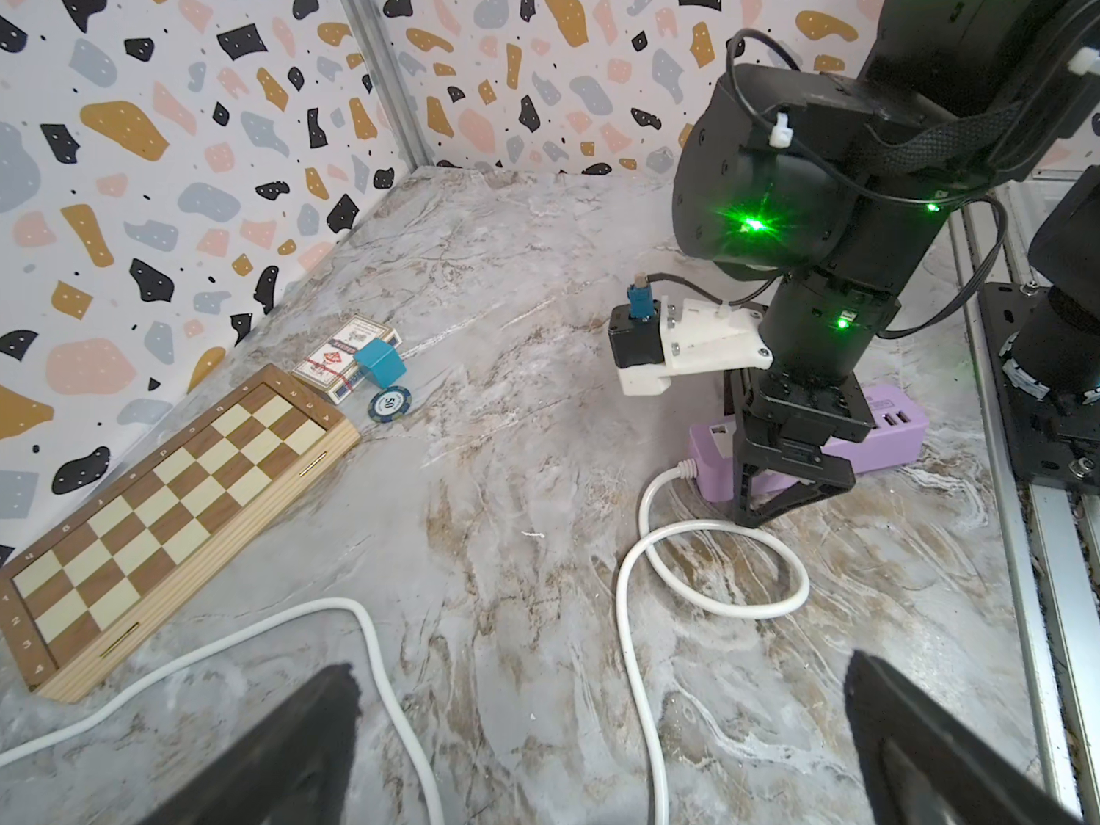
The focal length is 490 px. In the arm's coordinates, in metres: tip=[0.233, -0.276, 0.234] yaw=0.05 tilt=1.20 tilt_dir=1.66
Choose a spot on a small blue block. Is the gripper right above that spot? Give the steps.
Small blue block: at (379, 363)
Spot straight below the gripper: (655, 807)
Error right in the image ≈ -0.229 m
Error up in the image ≈ 0.307 m
Image right, in the arm's axes = (cos(yaw), sin(yaw)) = (cos(0.05), sin(0.05)) = (0.999, 0.050)
Image up, in the arm's axes = (-sin(yaw), cos(yaw)) = (-0.050, 0.999)
Move = error right × image right + error up × image up = -0.229 × (0.999, 0.050) + 0.307 × (-0.050, 0.999) = (-0.244, 0.295) m
Target = tip + move = (0.233, -0.276) + (-0.244, 0.295) = (-0.011, 0.019) m
Length of the move = √((-0.244)² + 0.295²) = 0.383 m
Lined up (within 0.02 m)? 0.383 ≥ 0.02, so no
